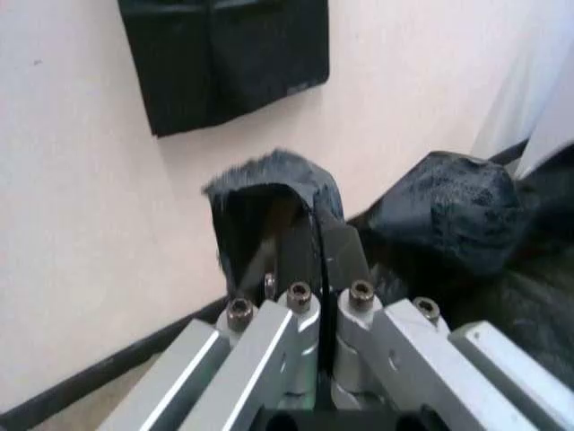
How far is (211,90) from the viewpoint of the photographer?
405 mm

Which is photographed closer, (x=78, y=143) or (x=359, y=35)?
(x=78, y=143)

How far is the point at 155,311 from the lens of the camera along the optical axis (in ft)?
1.995

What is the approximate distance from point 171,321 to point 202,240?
173 mm

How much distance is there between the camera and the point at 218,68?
0.396 meters

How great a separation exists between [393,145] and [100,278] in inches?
26.22

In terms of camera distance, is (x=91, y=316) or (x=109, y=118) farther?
(x=91, y=316)

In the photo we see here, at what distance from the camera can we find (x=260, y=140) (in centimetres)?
54.1

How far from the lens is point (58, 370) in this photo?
22.00 inches

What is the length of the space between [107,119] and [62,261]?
202 mm

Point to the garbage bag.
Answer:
(269, 183)

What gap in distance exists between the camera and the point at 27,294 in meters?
0.467

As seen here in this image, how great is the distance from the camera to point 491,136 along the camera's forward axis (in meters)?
0.931

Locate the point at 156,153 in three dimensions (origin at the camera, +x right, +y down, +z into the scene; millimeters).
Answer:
(-206, -76, 464)

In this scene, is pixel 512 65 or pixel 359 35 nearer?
pixel 359 35

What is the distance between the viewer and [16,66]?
34.3 cm

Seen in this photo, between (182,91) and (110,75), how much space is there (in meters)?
0.100

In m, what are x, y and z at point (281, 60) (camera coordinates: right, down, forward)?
(-0.005, -0.180, 0.446)
